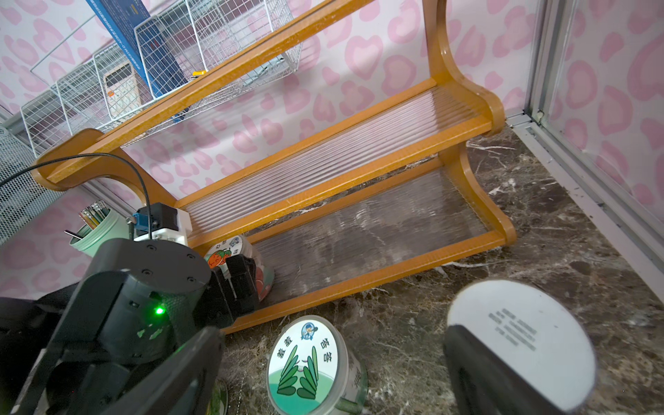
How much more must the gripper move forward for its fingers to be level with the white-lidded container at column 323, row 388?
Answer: About 2.2 in.
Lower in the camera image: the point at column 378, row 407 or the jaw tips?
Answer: The point at column 378, row 407.
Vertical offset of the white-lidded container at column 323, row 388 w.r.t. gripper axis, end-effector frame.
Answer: Down 5.5 in.
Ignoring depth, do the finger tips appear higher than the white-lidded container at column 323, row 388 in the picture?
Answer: Yes.
